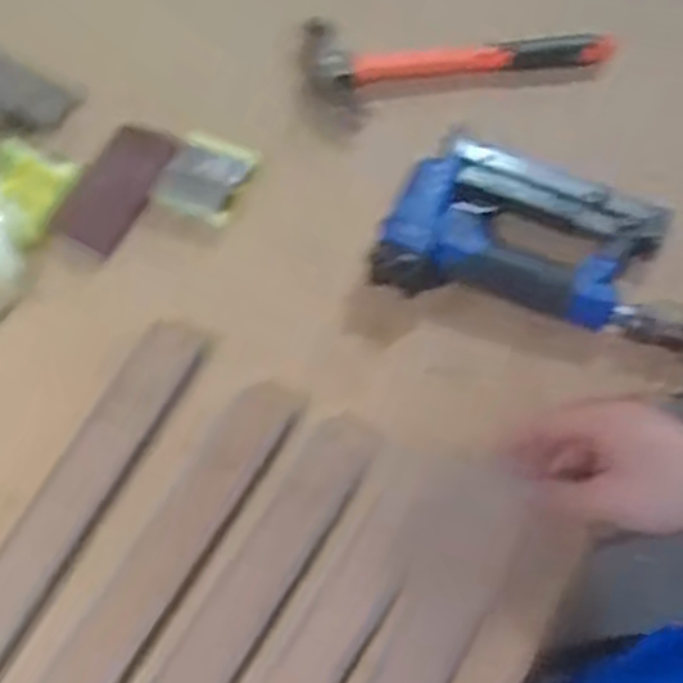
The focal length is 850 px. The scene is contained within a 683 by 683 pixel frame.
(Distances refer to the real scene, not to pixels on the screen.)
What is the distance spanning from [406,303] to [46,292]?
271mm

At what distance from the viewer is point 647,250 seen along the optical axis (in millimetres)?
679

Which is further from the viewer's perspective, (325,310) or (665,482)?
(325,310)

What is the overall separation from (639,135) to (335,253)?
343 millimetres

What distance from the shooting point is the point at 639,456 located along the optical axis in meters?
0.508

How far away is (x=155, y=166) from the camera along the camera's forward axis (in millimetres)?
679

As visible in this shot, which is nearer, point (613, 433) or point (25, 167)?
point (613, 433)

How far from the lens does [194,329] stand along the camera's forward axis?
24.47 inches

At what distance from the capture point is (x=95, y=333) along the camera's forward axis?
609 mm

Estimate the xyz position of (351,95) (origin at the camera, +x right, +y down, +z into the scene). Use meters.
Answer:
(0.005, -0.200, 0.741)

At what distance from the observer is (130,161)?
67.0 cm

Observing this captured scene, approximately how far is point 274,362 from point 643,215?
30.3 centimetres

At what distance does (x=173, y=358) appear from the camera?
57.9 centimetres

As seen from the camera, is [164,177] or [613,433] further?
[164,177]

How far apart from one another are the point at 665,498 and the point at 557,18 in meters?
0.793

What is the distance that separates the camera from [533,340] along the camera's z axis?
0.641m

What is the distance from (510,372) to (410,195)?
15.0 cm

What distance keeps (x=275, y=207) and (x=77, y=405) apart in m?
0.221

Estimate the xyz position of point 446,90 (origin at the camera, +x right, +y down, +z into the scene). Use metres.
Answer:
(0.086, -0.211, 0.774)

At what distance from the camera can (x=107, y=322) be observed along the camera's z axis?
61.6cm

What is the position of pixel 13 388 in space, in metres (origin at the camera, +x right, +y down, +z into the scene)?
(-0.228, 0.033, 0.568)
